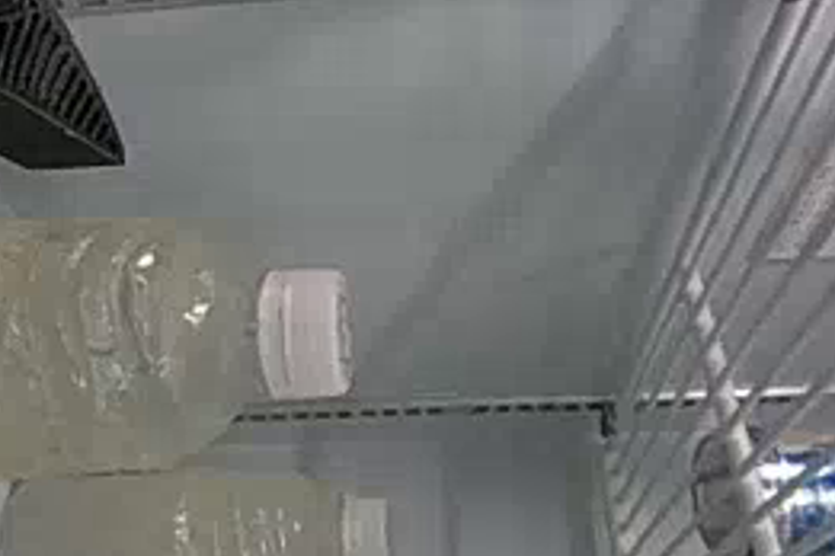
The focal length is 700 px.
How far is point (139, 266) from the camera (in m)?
0.146
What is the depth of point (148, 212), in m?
0.293
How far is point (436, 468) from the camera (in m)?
0.450
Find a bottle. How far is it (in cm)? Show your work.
Position in the image: (30, 346)
Opposite edges: (76, 222), (76, 471)
Size in the image = 471 - 222 = 249 px
Actual size: about 5.5 cm
Distance = focal length * actual size / size in the image = 700 * 5.5 / 249 = 15.5 cm
